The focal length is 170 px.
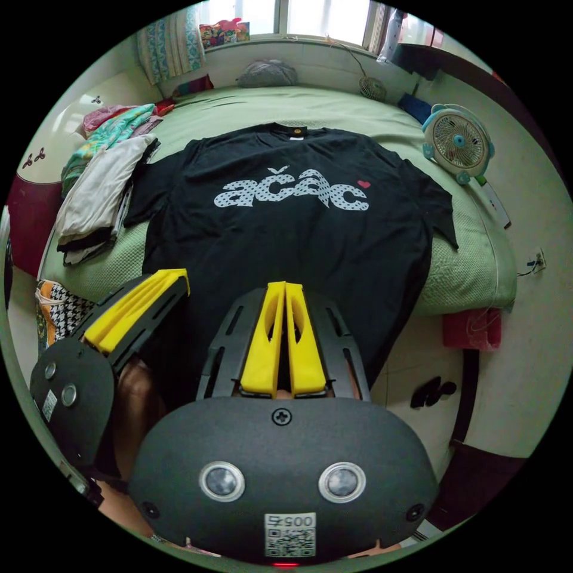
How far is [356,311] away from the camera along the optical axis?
8.49 inches

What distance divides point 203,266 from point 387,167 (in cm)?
42.9

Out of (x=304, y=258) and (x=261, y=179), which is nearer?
(x=304, y=258)

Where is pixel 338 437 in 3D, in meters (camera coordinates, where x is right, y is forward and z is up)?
(0.016, 0.039, -0.047)

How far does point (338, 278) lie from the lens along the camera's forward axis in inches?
8.86

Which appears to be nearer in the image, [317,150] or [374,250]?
[374,250]

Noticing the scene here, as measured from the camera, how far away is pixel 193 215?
0.246 meters

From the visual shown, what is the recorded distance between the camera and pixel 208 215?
24.7 cm

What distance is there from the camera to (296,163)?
274 millimetres

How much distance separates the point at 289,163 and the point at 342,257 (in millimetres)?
220

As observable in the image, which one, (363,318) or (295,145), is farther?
(295,145)

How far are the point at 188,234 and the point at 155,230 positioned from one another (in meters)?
0.077

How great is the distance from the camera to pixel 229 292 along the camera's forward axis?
0.717 feet

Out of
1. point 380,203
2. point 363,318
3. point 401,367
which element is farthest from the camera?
point 401,367

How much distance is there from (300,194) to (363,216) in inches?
4.41

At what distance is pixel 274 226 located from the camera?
9.54 inches

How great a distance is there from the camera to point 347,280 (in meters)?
0.225

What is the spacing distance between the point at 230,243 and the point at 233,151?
0.249m

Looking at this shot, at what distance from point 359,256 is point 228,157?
33.7 centimetres

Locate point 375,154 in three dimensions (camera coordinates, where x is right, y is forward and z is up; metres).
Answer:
(0.206, 0.286, 0.322)

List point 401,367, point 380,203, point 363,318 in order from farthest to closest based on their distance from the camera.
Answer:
point 401,367, point 380,203, point 363,318

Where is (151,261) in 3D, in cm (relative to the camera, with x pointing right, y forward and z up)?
(-24.1, 23.1, 5.1)

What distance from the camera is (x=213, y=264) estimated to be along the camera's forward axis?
22.9cm
